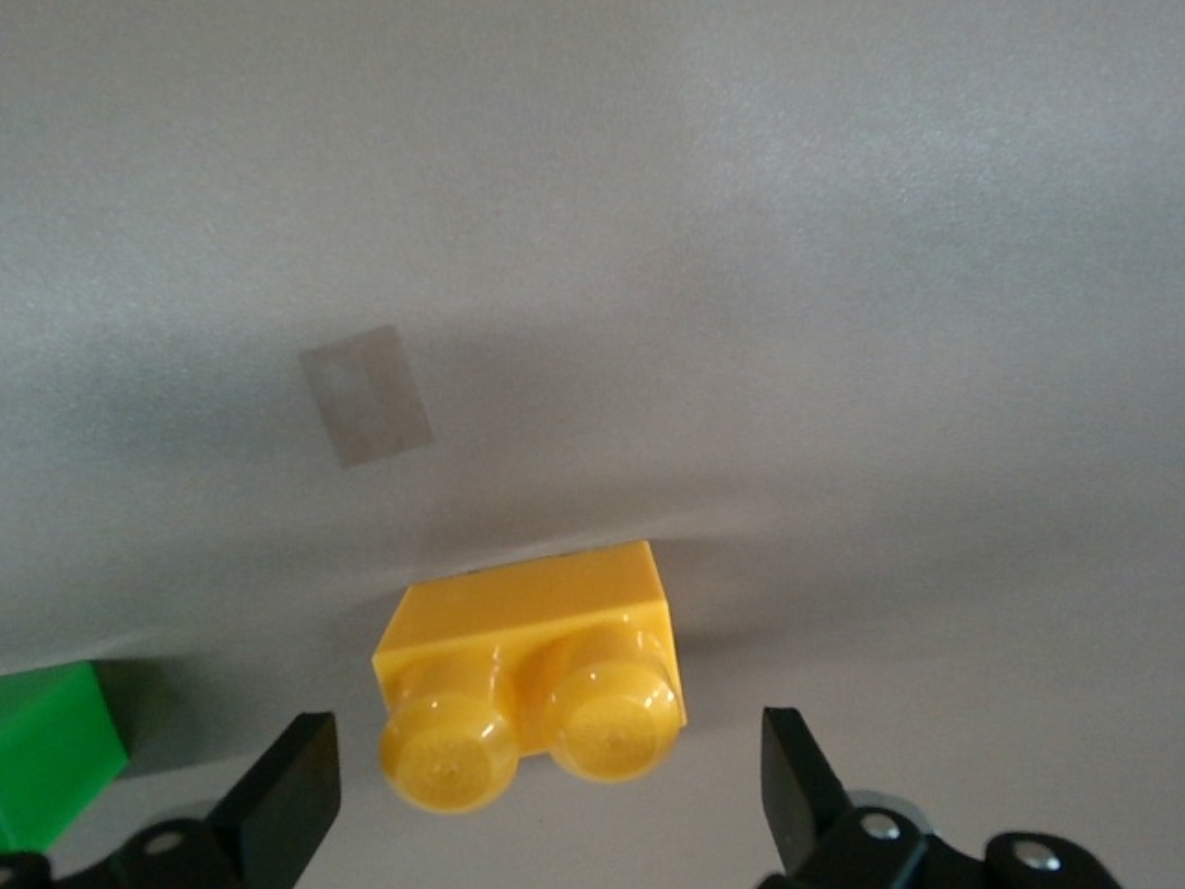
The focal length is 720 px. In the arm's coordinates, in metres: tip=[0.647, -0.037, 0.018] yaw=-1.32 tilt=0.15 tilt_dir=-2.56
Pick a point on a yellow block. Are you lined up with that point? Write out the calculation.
Yellow block: pixel (532, 680)
Going straight down, the gripper lands at: (553, 723)
Offset right in the image ≈ -0.004 m
Offset up in the image ≈ 0.013 m
Image right, in the arm's axes = (cos(yaw), sin(yaw)) = (cos(-1.32), sin(-1.32)) = (0.248, -0.969)
Image up, in the arm's axes = (-sin(yaw), cos(yaw)) = (0.969, 0.248)
Move = offset right × image right + offset up × image up = -0.004 × (0.248, -0.969) + 0.013 × (0.969, 0.248) = (0.012, 0.007) m
New position = tip + move = (0.647, -0.037) + (0.012, 0.007) = (0.659, -0.030) m
Length of the move = √(0.012² + 0.007²) = 0.014 m
Lined up (within 0.02 m)? 0.014 < 0.02, so yes
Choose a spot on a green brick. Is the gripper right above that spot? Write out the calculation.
Green brick: pixel (54, 751)
Going straight down, the gripper lands at: (553, 723)
Offset right in the image ≈ -0.121 m
Offset up in the image ≈ -0.009 m
Image right, in the arm's axes = (cos(yaw), sin(yaw)) = (cos(-1.32), sin(-1.32)) = (0.248, -0.969)
Image up, in the arm's axes = (-sin(yaw), cos(yaw)) = (0.969, 0.248)
Move = offset right × image right + offset up × image up = -0.121 × (0.248, -0.969) + (-0.009) × (0.969, 0.248) = (-0.039, 0.115) m
New position = tip + move = (0.647, -0.037) + (-0.039, 0.115) = (0.608, 0.078) m
Length of the move = √((-0.039)² + 0.115²) = 0.121 m
Lined up (within 0.02 m)? 0.121 ≥ 0.02, so no
